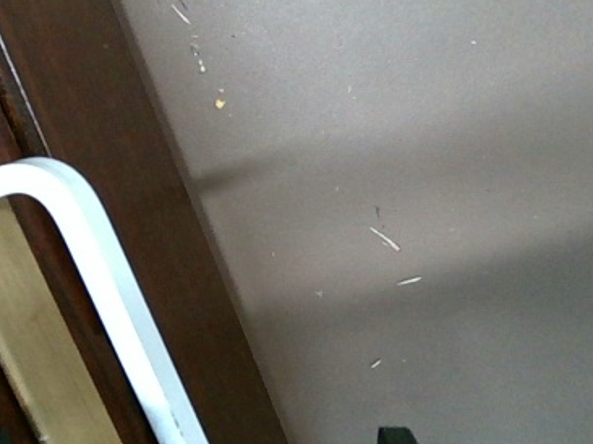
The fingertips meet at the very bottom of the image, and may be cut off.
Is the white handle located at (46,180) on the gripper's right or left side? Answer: Left
